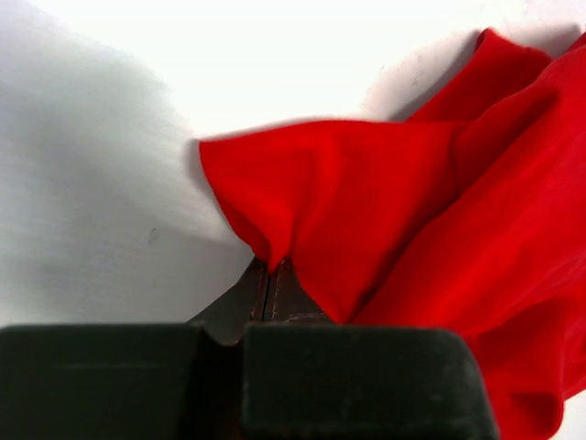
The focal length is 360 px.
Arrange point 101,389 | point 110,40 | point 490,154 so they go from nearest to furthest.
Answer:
point 101,389, point 110,40, point 490,154

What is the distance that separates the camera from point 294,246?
0.444 feet

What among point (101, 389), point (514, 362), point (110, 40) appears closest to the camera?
point (101, 389)

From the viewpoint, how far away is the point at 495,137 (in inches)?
5.10

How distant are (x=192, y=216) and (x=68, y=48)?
62 mm

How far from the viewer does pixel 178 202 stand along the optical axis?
0.127 metres

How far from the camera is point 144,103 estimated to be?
0.111m

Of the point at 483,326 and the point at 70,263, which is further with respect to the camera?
the point at 483,326

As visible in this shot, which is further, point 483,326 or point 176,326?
point 483,326

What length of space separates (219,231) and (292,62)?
66mm

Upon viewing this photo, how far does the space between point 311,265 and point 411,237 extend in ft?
0.132

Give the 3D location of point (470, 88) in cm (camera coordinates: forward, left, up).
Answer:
(14.7, -7.2, 5.3)

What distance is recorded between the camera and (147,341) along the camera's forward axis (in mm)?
33

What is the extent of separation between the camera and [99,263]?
0.123m

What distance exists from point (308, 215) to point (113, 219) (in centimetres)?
6.8

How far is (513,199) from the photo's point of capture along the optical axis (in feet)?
0.407

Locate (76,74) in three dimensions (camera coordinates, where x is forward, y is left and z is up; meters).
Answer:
(0.102, 0.062, 0.042)

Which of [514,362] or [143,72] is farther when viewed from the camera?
[514,362]

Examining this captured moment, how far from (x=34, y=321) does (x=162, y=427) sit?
0.393ft

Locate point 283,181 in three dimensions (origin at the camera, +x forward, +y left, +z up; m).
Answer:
(0.130, 0.003, 0.014)

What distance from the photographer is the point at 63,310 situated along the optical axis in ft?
0.408

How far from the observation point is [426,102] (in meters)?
0.147

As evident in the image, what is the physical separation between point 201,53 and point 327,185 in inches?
2.39
